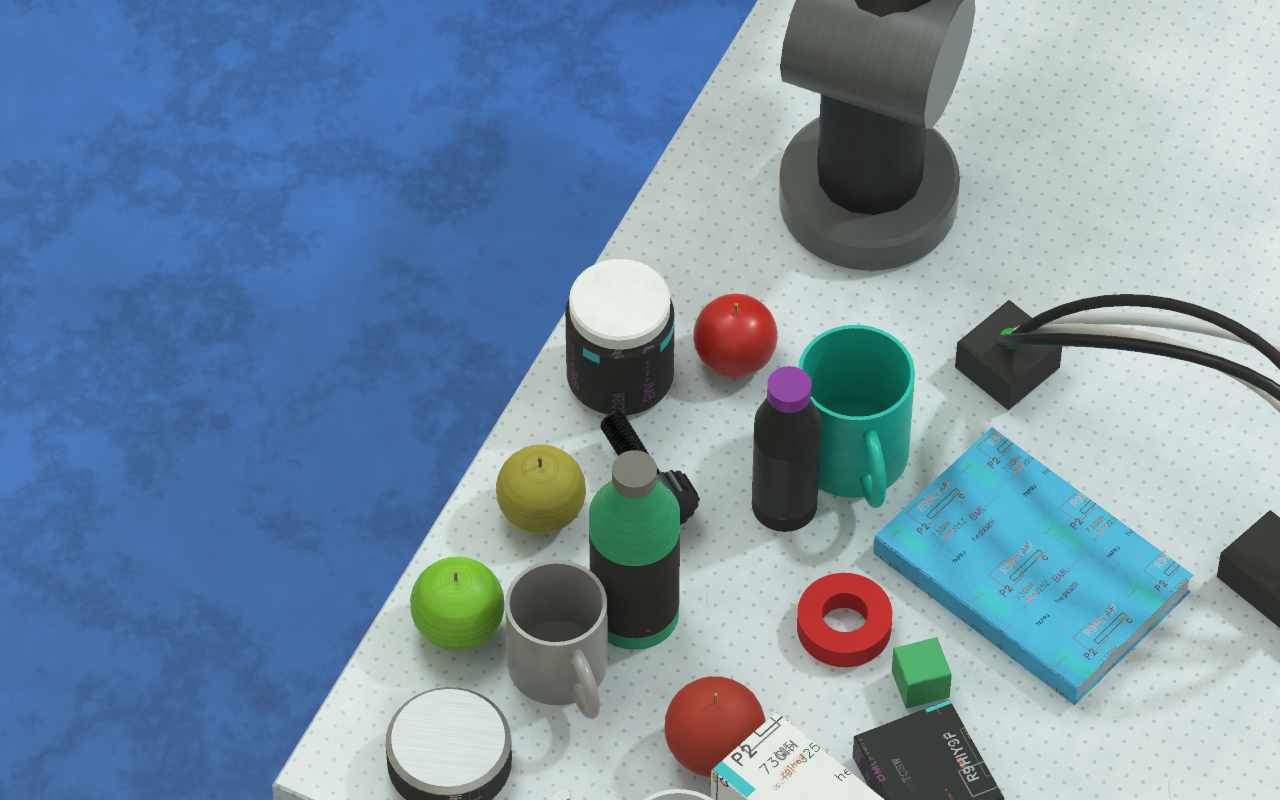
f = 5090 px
Input: How far do you reckon the mug at pixel column 861, row 409 is from pixel column 651, row 226? Tell me briefly.
Output: They're about 0.22 m apart.
Input: how far apart the jar at pixel column 619, row 337 and the bottle at pixel column 786, row 452
Tell me briefly.
Output: Best guess: 0.15 m.
Input: How far is the bottle at pixel column 786, row 452 from me, looking through this camera? Tell me briefly.
Output: I'd estimate 3.50 m.
Input: Taking 7.9 m as the threshold, is the jar at pixel column 619, row 337 beyond it from the camera? Yes or no?
Output: no
